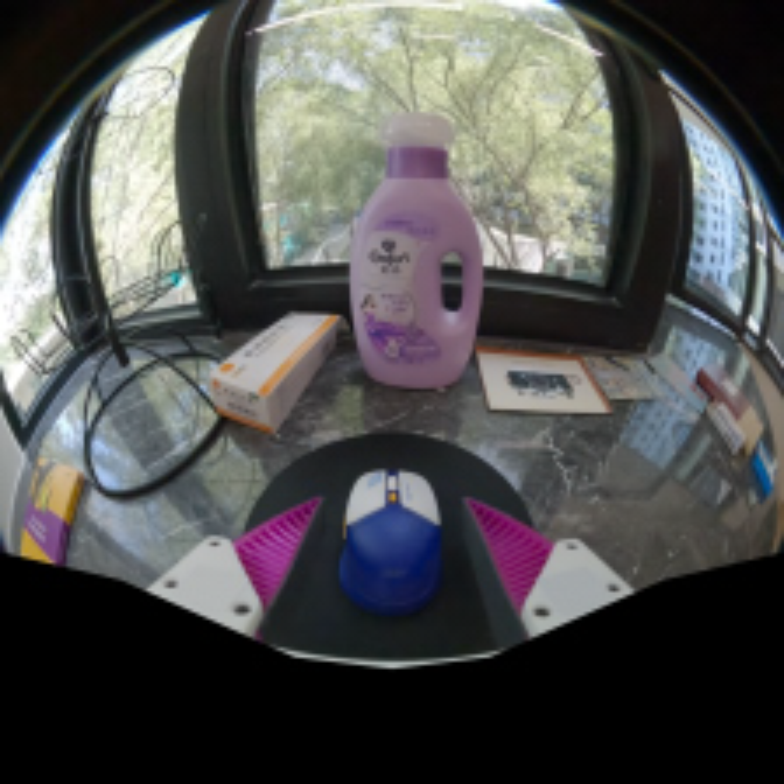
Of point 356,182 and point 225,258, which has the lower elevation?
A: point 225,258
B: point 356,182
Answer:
A
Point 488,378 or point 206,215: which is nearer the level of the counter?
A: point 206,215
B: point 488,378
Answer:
B
